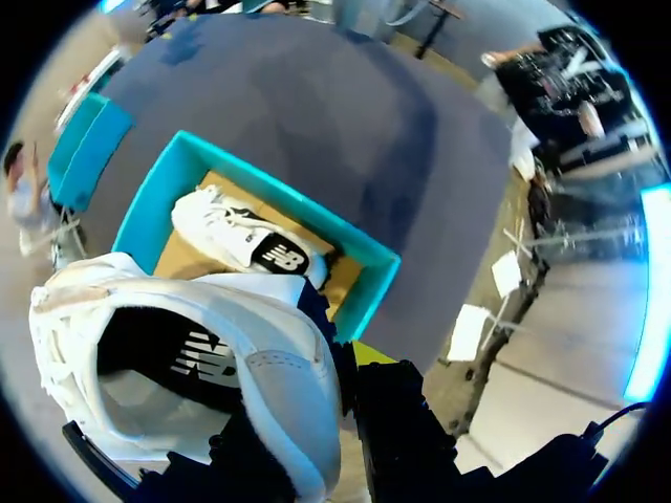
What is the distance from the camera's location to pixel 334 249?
1.268ft

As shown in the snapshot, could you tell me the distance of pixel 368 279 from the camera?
31.5 cm

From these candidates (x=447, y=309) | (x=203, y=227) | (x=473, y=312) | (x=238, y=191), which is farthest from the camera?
(x=473, y=312)

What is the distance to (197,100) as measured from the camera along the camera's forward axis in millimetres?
377

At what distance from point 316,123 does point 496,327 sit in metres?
1.683

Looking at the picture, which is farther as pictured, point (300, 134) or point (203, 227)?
point (300, 134)

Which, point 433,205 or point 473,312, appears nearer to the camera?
point 433,205

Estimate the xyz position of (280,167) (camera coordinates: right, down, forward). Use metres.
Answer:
(-0.101, -0.170, 0.389)

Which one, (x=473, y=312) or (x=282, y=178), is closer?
(x=282, y=178)

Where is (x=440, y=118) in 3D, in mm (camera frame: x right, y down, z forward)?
(273, -351, 438)

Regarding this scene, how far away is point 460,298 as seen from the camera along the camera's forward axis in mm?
412

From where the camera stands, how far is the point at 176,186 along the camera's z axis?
0.988ft

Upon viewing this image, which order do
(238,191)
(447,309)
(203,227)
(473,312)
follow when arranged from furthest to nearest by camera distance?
(473,312) → (447,309) → (238,191) → (203,227)

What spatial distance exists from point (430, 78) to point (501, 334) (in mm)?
1700

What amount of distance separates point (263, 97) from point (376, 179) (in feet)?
1.065

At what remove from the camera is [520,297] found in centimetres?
130.1

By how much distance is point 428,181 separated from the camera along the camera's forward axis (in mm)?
419

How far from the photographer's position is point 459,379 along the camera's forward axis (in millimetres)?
1209

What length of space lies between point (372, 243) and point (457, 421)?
1883 mm

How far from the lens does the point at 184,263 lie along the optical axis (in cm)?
35.3

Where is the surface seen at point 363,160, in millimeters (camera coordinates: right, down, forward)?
(58, -189, 406)

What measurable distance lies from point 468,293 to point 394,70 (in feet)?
1.998

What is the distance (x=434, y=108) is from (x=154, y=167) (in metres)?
0.622
